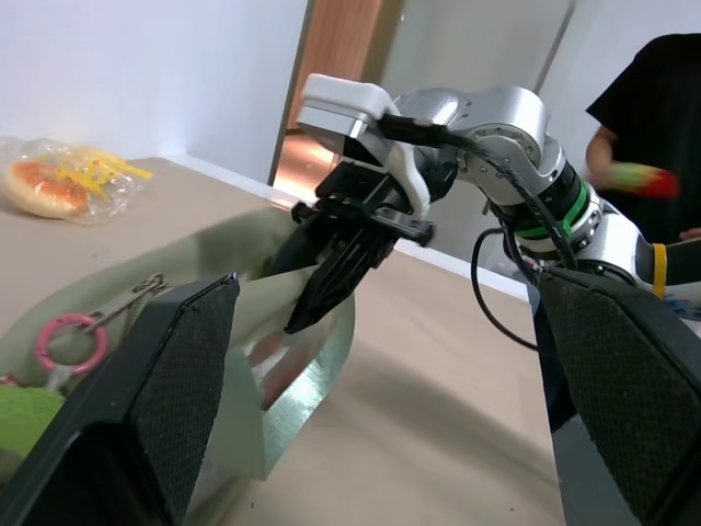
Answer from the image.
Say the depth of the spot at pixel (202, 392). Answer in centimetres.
about 7.9 centimeters
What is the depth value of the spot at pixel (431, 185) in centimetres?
about 28.1 centimeters
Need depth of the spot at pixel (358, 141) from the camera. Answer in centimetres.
about 22.2 centimeters
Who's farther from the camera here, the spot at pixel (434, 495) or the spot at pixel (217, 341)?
the spot at pixel (434, 495)
